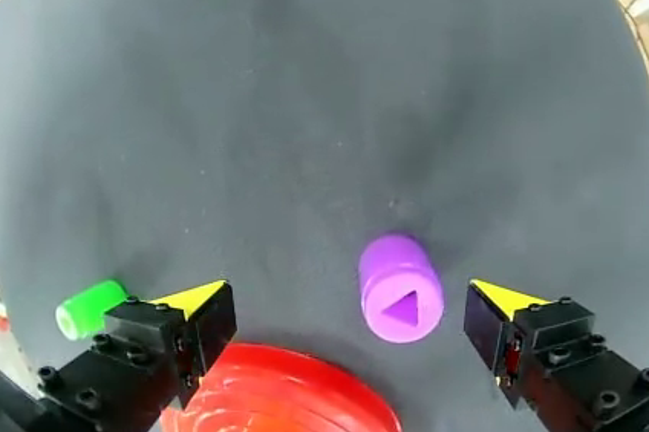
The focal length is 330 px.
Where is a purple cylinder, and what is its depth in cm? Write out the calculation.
Position in the image: (401, 291)
Endpoints: (362, 291), (440, 285)
Size in the image = sqrt((440 - 362)^2 + (291 - 285)^2) = 78 px
True size ≈ 2.8 cm
Depth = focal length * true size / size in the image = 330 * 2.8 / 78 = 11.8 cm
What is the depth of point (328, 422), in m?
0.14
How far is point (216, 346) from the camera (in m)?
0.08
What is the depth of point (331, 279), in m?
0.16
